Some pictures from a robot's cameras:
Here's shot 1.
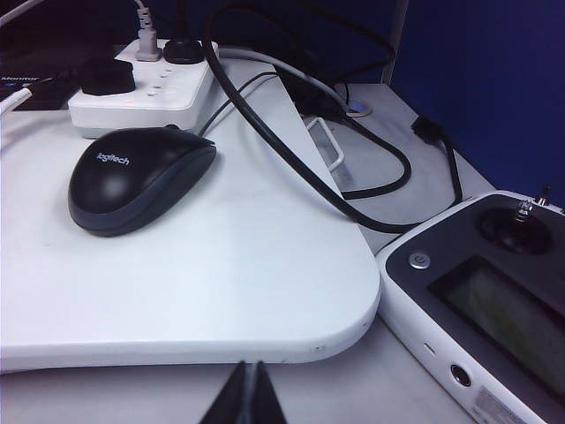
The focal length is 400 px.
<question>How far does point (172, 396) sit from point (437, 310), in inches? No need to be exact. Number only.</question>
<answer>5</answer>
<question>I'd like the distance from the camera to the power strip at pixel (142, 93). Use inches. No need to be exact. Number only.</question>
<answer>12</answer>
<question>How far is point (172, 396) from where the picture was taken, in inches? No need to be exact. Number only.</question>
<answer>8</answer>
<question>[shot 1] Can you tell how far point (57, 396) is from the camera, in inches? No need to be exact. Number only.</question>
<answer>7</answer>
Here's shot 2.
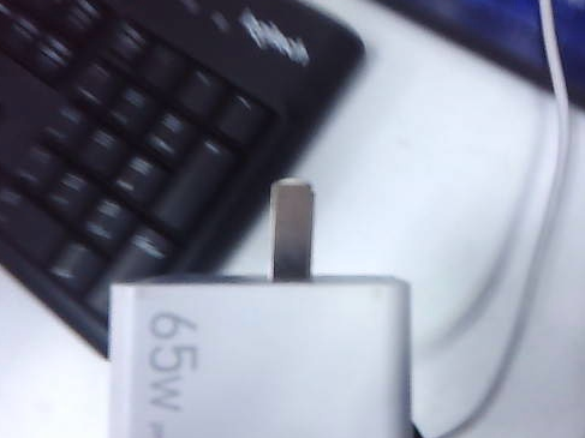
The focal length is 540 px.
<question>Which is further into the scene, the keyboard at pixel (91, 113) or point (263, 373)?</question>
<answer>keyboard at pixel (91, 113)</answer>
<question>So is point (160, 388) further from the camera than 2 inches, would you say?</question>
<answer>Yes.</answer>
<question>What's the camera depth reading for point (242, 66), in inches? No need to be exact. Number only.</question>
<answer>8</answer>
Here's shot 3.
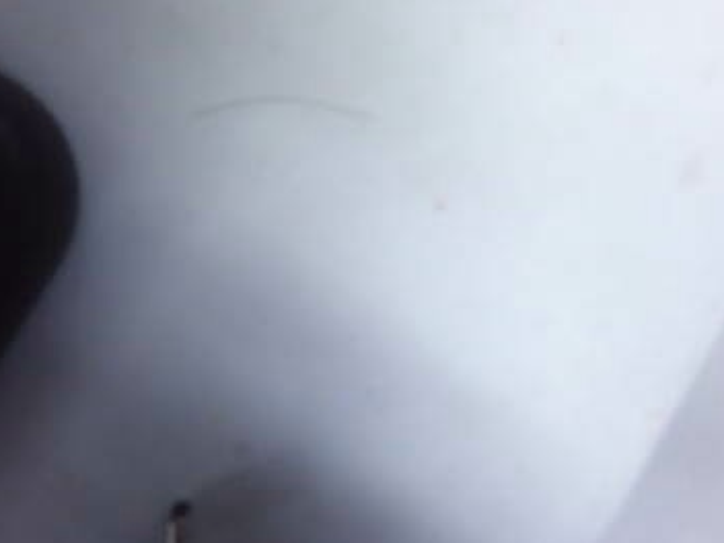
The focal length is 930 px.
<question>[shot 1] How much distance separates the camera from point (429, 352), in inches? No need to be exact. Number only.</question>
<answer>8</answer>
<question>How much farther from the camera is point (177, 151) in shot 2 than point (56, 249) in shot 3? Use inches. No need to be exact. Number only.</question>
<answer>4</answer>
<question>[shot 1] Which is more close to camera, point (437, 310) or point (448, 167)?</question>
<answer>point (437, 310)</answer>
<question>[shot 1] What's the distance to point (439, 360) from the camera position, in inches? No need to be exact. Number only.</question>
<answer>8</answer>
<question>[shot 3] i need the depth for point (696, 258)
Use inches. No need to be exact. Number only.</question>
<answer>4</answer>
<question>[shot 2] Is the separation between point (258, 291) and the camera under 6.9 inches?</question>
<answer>Yes.</answer>
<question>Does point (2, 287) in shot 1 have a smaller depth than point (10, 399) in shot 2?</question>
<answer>Yes.</answer>
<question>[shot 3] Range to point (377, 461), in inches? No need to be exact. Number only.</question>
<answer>4</answer>
